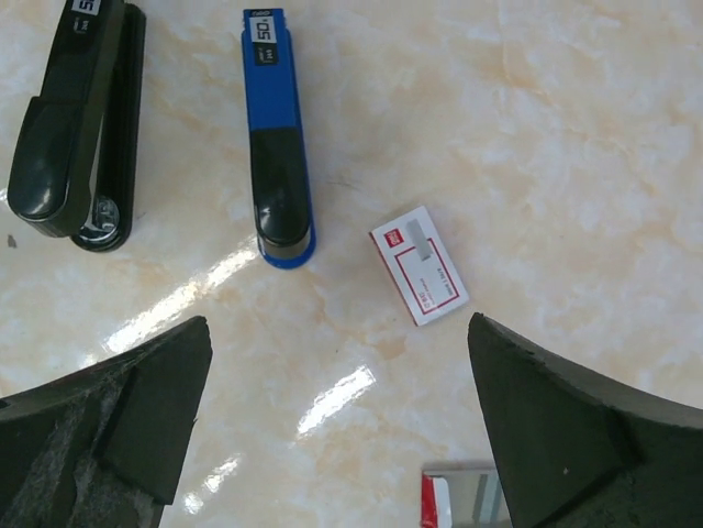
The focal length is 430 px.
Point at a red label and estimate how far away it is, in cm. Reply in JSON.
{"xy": [393, 239], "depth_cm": 27.3}
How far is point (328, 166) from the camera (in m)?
0.282
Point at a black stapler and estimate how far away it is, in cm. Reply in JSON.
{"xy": [74, 164], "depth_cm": 20.6}
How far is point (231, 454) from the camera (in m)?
0.275
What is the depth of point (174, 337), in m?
0.117
